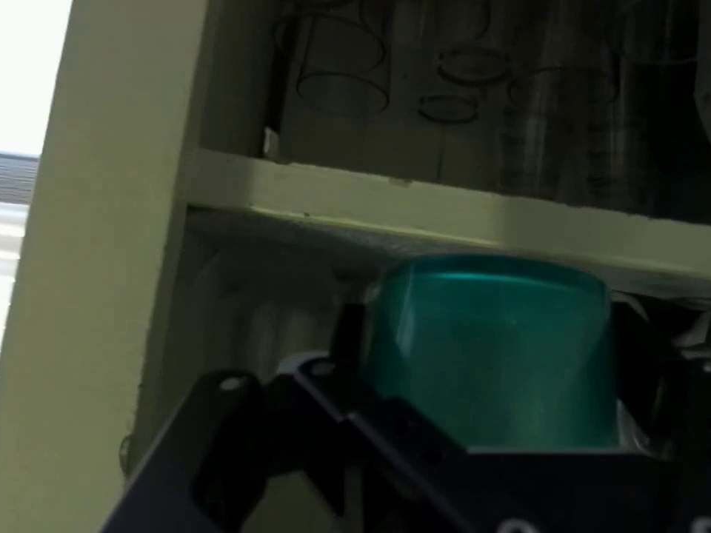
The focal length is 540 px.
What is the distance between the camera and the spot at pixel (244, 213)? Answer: In camera coordinates, the spot at pixel (244, 213) has a depth of 21.9 cm.
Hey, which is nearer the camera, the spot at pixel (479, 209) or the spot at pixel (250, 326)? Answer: Between the spot at pixel (479, 209) and the spot at pixel (250, 326), the one closer to the camera is the spot at pixel (479, 209).
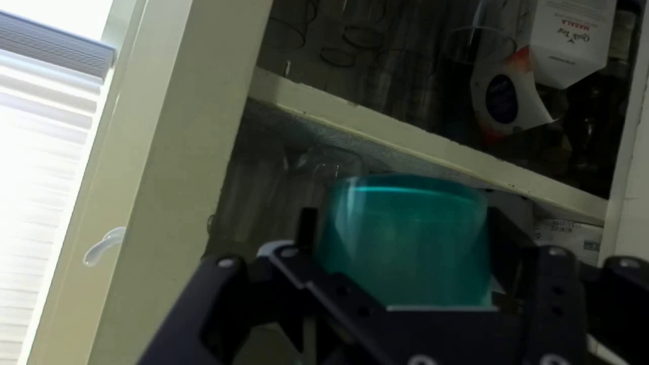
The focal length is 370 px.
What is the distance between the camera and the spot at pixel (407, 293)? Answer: In camera coordinates, the spot at pixel (407, 293) has a depth of 13.7 cm.
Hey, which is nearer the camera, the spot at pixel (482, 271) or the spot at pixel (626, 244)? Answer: Between the spot at pixel (482, 271) and the spot at pixel (626, 244), the one closer to the camera is the spot at pixel (482, 271).
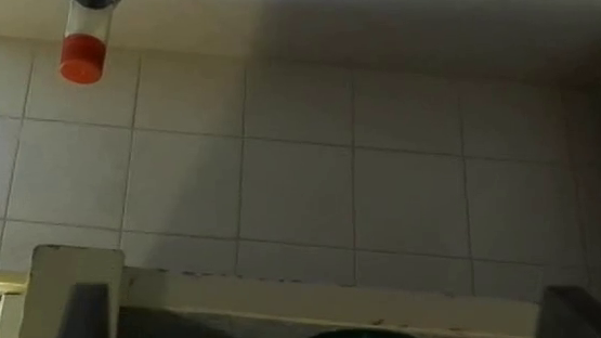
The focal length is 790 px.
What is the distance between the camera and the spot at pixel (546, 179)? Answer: In camera coordinates, the spot at pixel (546, 179) has a depth of 82.3 cm.
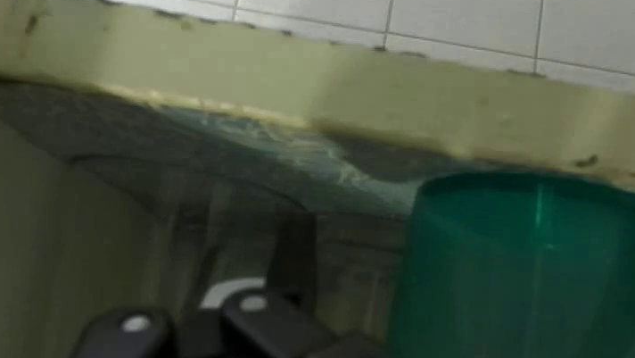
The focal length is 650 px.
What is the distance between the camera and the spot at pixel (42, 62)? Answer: In camera coordinates, the spot at pixel (42, 62) has a depth of 14.7 cm.
